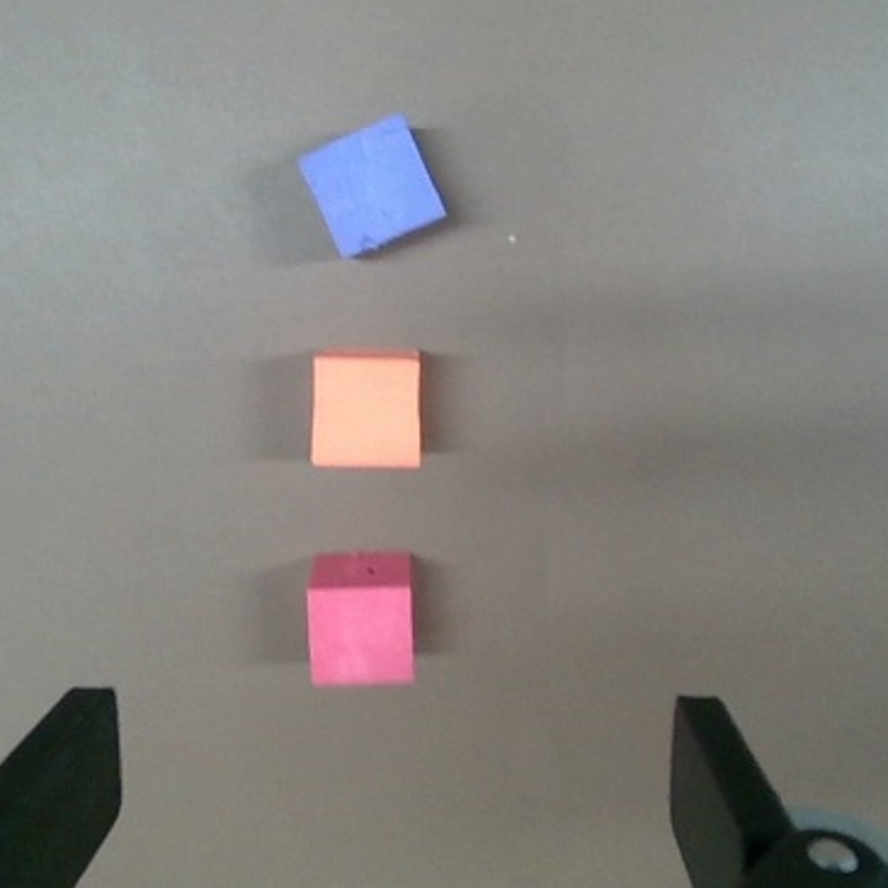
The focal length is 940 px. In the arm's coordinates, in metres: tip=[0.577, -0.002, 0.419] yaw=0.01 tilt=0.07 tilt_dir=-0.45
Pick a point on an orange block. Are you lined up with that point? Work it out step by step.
Orange block: pixel (365, 389)
Where the gripper would land: (396, 428)
Error right in the picture ≈ -0.017 m
Error up in the picture ≈ 0.022 m
Picture right, in the arm's axes = (cos(yaw), sin(yaw)) = (cos(0.01), sin(0.01)) = (1.000, 0.010)
Picture up, in the arm's axes = (-sin(yaw), cos(yaw)) = (-0.010, 1.000)
Move = error right × picture right + error up × picture up = -0.017 × (1.000, 0.010) + 0.022 × (-0.010, 1.000) = (-0.017, 0.022) m
New position = tip + move = (0.577, -0.002) + (-0.017, 0.022) = (0.560, 0.020) m
Distance to move = √((-0.017)² + 0.022²) = 0.028 m
Lined up (within 0.02 m)? 0.028 ≥ 0.02, so no
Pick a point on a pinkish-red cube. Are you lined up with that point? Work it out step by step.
Pinkish-red cube: pixel (360, 590)
Where the gripper would land: (396, 428)
Error right in the picture ≈ -0.023 m
Error up in the picture ≈ -0.096 m
Picture right, in the arm's axes = (cos(yaw), sin(yaw)) = (cos(0.01), sin(0.01)) = (1.000, 0.010)
Picture up, in the arm's axes = (-sin(yaw), cos(yaw)) = (-0.010, 1.000)
Move = error right × picture right + error up × picture up = -0.023 × (1.000, 0.010) + (-0.096) × (-0.010, 1.000) = (-0.022, -0.096) m
New position = tip + move = (0.577, -0.002) + (-0.022, -0.096) = (0.555, -0.098) m
Distance to move = √((-0.022)² + (-0.096)²) = 0.098 m
Lined up (within 0.02 m)? 0.098 ≥ 0.02, so no
